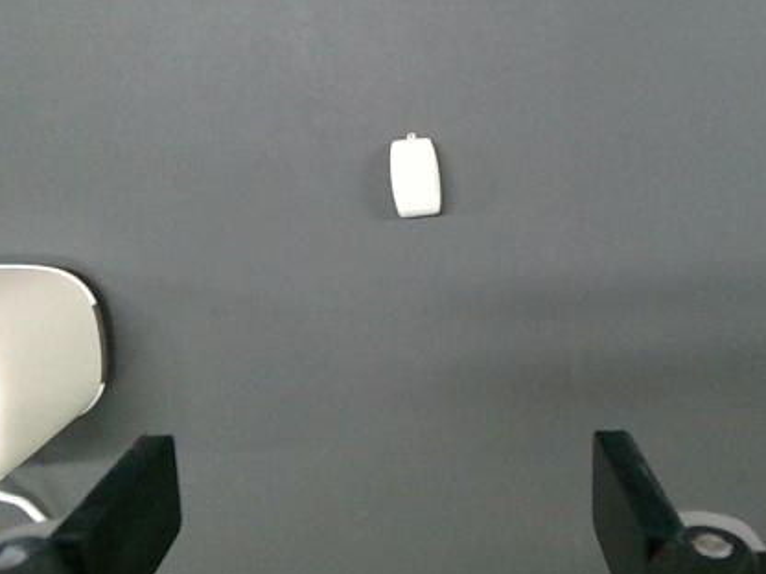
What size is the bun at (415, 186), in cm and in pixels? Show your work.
Real size: about 6.8 cm
Opposite edges: (412, 133), (418, 217)
Size in the image = sqrt((418 - 412)^2 + (217 - 133)^2) = 84 px
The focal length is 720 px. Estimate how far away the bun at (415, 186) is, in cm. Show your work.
Depth = focal length * real size / size in the image = 720 * 6.8 / 84 = 58.3 cm
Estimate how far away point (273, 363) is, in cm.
62.1
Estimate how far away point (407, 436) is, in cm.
63.0
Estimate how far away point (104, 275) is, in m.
0.610
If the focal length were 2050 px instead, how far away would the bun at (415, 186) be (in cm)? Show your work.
Depth = focal length * real size / size in the image = 2050 * 6.8 / 84 = 166.0 cm
